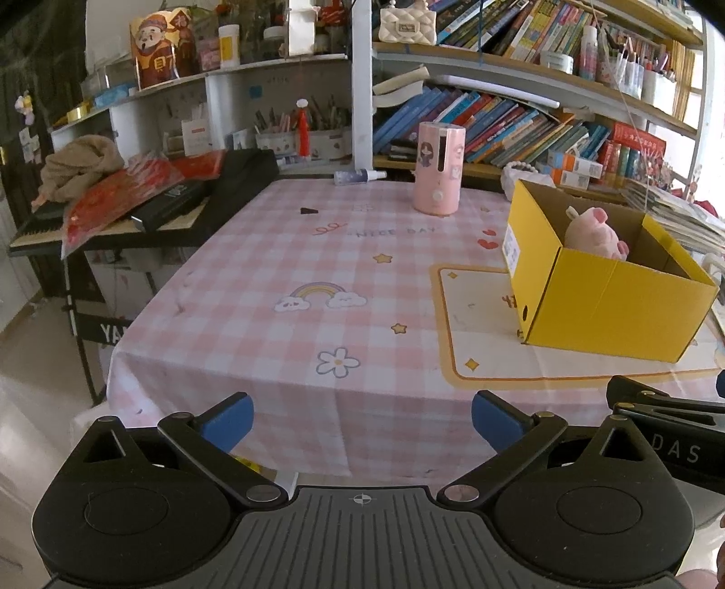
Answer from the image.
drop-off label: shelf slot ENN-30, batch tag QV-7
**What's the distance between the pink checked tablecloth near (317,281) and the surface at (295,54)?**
51.1 cm

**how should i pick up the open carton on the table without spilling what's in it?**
keep it upright, support the bottom

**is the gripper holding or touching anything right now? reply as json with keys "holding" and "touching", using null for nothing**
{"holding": null, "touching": null}

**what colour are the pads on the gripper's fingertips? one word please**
blue

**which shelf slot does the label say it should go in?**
slot ENN-30

